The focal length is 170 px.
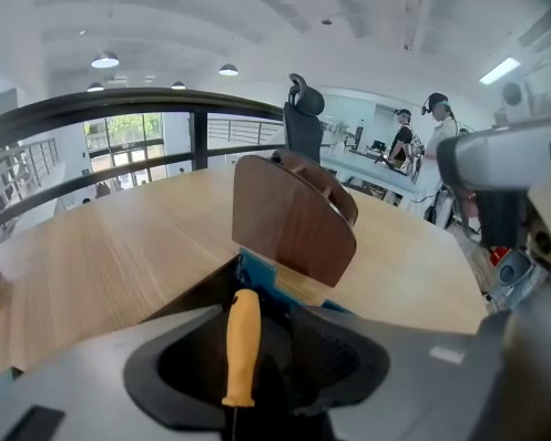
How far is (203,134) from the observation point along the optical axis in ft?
1.926

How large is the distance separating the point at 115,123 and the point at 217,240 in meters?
7.965

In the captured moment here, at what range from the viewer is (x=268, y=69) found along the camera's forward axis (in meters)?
4.070

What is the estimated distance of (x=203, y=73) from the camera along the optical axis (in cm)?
481.2

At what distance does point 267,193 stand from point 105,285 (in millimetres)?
222

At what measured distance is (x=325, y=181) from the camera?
248 millimetres

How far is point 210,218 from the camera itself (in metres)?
0.280

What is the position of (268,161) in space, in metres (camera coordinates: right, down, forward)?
(-0.006, -0.061, 0.167)

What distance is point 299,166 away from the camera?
252mm

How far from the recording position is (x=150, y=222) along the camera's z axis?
0.241m

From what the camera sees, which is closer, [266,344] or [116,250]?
[266,344]

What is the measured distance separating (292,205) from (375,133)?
6.437m

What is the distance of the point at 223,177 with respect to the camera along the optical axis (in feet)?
1.562

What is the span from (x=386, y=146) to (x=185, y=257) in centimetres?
656.6

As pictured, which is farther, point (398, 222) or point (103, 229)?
point (398, 222)

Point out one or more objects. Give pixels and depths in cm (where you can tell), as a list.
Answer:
- organizer (294, 221): 18.4 cm
- orange handle (241, 347)

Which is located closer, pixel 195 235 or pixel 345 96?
pixel 195 235

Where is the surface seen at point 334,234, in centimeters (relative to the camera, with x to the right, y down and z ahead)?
(6.1, 1.4, 17.1)
